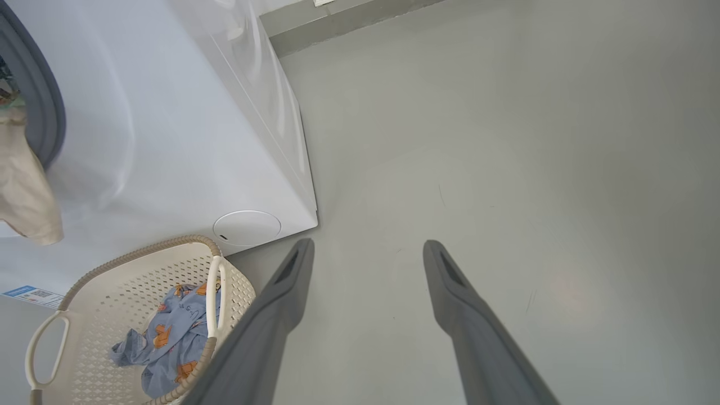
Q: With the point at [605, 283] as zero, what's the depth of the point at [373, 81]?
A: ~0.372m
Q: distance from camera to the point at [637, 301]?
A: ~0.345m
Q: how much further back is the point at [541, 28] compared to the point at [476, 220]
A: ~0.244m
